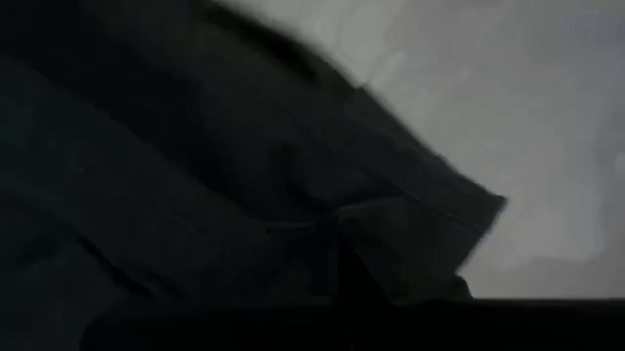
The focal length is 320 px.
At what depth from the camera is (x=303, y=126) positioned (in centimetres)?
14.9

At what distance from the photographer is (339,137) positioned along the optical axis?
15.4 cm

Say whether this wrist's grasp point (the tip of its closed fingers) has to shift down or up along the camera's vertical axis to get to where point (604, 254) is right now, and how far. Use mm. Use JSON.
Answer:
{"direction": "down", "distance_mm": 38}

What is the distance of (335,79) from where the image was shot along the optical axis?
0.480ft

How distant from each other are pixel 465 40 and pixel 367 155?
0.08m

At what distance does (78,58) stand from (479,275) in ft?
0.77

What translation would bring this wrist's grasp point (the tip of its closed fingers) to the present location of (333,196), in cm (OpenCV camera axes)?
(-0.1, -1.0, 4.9)

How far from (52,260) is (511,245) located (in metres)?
0.25

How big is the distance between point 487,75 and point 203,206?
0.16 m

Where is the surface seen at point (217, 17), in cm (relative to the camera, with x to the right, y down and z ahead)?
(-4.0, -6.6, 12.7)

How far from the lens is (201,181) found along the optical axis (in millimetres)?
141

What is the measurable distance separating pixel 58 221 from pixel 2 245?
0.02m

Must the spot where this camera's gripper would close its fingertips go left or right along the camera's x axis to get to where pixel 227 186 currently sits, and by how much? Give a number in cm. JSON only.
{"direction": "left", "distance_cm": 5.0}

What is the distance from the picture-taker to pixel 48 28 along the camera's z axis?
0.366ft

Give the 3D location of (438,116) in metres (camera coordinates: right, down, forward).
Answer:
(0.065, -0.033, 0.166)

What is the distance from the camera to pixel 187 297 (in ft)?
0.48

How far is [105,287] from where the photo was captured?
138 mm

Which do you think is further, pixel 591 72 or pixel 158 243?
pixel 591 72

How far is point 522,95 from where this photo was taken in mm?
181

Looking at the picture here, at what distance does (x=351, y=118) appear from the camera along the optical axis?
153 mm

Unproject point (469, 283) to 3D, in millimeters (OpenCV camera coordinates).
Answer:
(97, 66, 199)

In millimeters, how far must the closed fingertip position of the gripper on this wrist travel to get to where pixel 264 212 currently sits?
53

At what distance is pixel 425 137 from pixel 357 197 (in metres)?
0.05

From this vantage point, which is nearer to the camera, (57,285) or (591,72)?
(57,285)

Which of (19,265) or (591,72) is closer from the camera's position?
(19,265)
